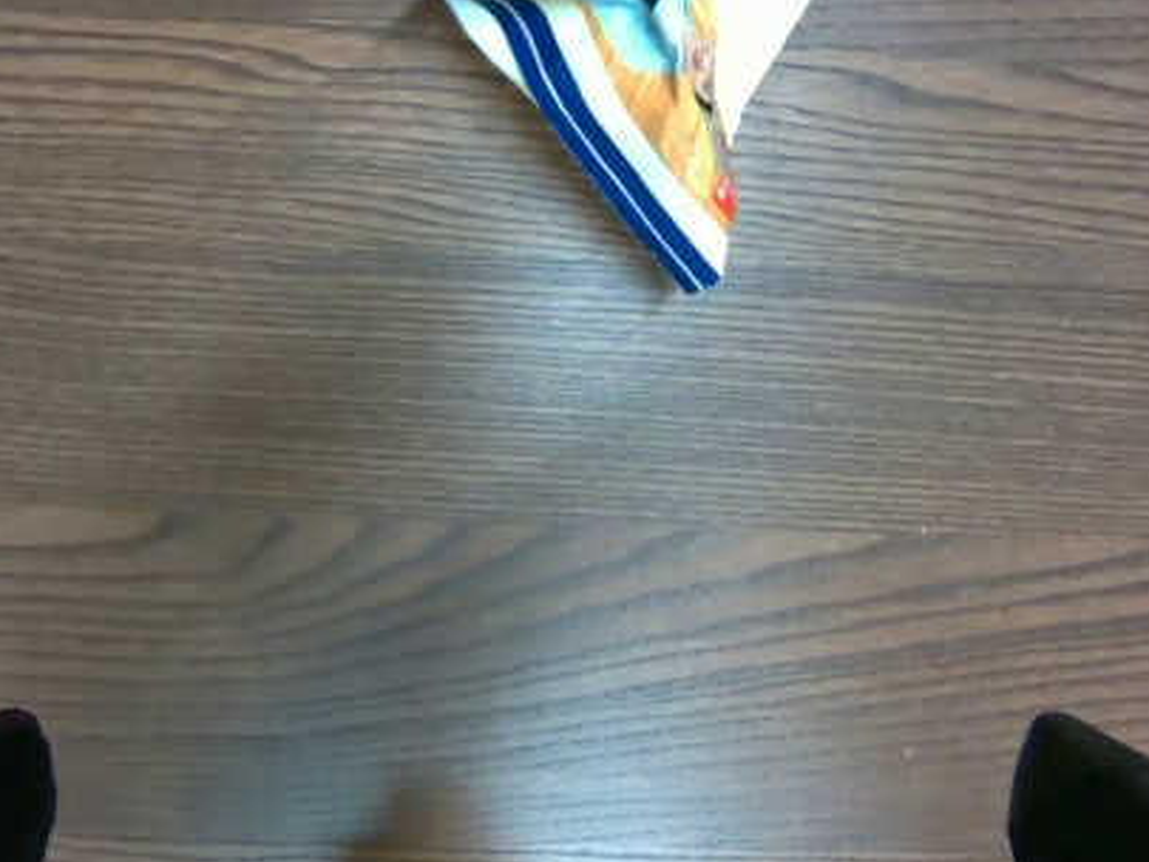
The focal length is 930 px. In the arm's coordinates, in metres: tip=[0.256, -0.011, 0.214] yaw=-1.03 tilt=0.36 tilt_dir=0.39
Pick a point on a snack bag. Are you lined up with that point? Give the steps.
Snack bag: at (631, 21)
Going straight down, the gripper lands at: (479, 473)
Offset right in the image ≈ 0.039 m
Offset up in the image ≈ 0.129 m
Image right, in the arm's axes = (cos(yaw), sin(yaw)) = (cos(-1.03), sin(-1.03)) = (0.515, -0.857)
Image up, in the arm's axes = (-sin(yaw), cos(yaw)) = (0.857, 0.515)
Move = offset right · image right + offset up · image up = 0.039 · (0.515, -0.857) + 0.129 · (0.857, 0.515) = (0.131, 0.033) m
Target = tip + move = (0.256, -0.011) + (0.131, 0.033) = (0.387, 0.022) m
Length of the move = √(0.131² + 0.033²) = 0.135 m
Lined up (within 0.02 m)? 0.135 ≥ 0.02, so no
